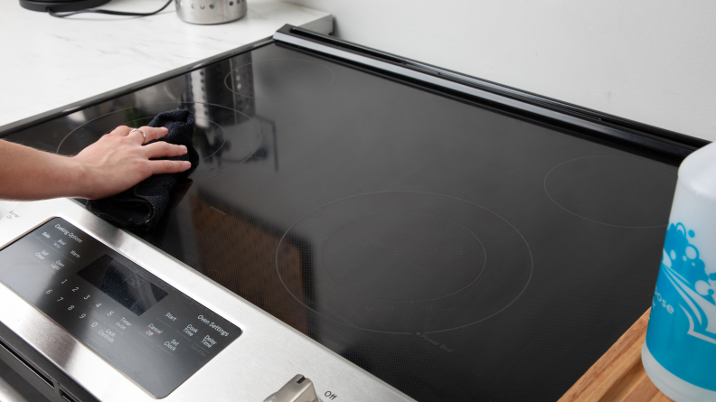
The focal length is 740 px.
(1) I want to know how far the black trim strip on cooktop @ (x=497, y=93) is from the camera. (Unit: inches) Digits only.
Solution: 44.0
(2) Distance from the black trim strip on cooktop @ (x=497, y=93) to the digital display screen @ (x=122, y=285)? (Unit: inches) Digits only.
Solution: 24.6
